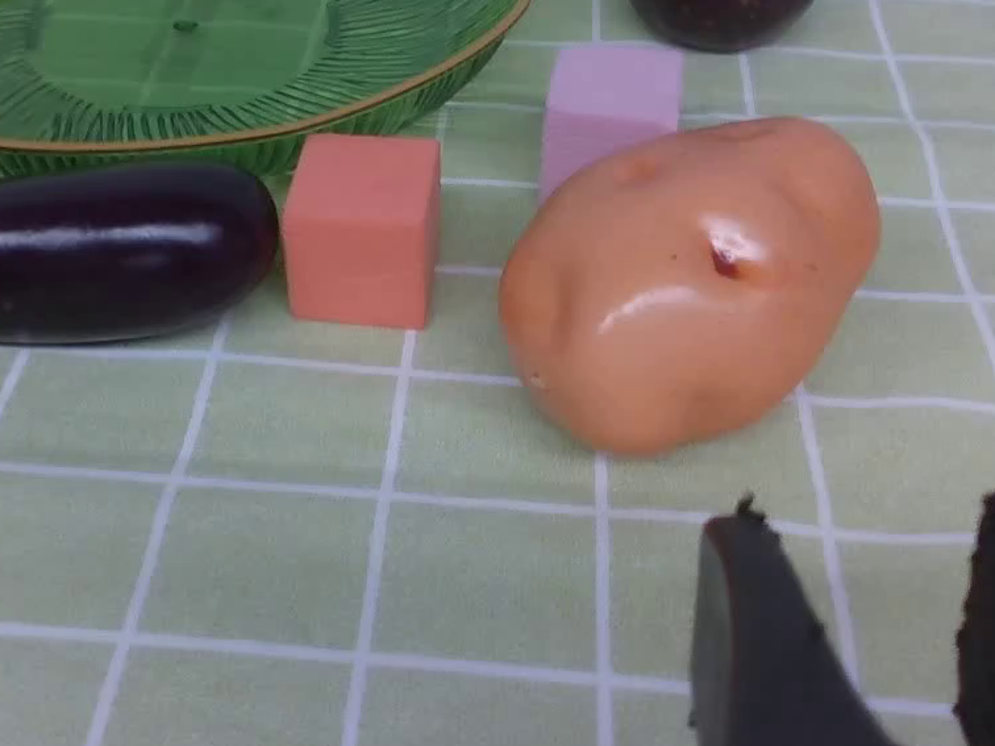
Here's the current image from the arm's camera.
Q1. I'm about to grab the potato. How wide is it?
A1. Around 8.4 cm, I'd say.

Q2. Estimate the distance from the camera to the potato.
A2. Approximately 22.9 cm.

